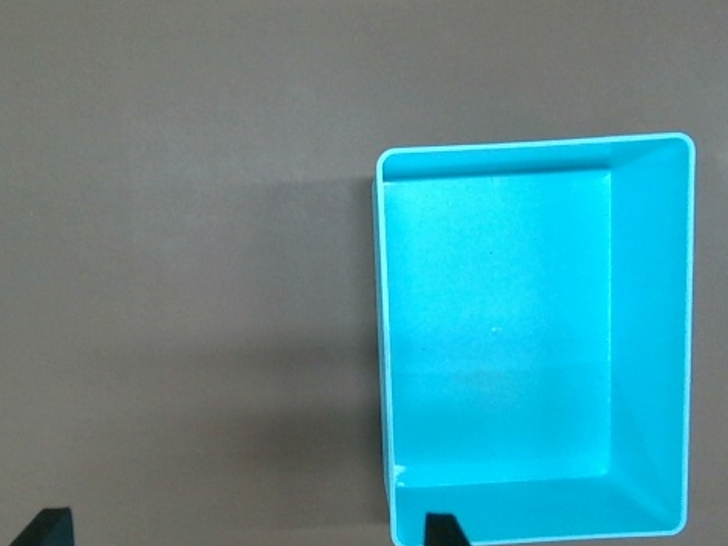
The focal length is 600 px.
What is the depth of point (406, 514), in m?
0.545
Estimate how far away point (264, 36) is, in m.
0.536
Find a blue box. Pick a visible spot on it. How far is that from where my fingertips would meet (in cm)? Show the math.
Where the fingertips would meet: pixel (254, 528), depth ≈ 16.4 cm
Blue box: pixel (534, 258), depth ≈ 55.6 cm
Ahead = object depth - fingertip depth = 55.6 - 16.4 = 39.2 cm
Right of the fingertips ≈ 23.6 cm
Down from the fingertips ≈ -10.9 cm
Straight-line distance = √(ahead² + right² + down²) = √(39.2² + 23.6² + (-10.9)²) = 47.0 cm
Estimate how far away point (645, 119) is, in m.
0.544
